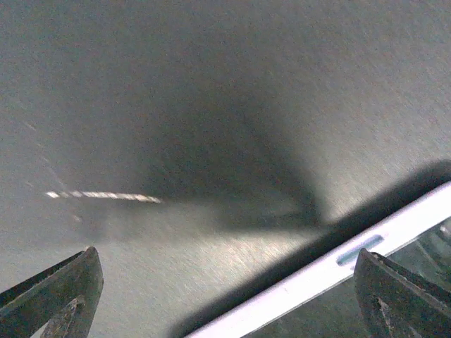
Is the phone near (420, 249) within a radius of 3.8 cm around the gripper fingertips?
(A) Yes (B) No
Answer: B
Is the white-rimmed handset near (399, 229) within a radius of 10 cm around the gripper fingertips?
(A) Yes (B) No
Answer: A
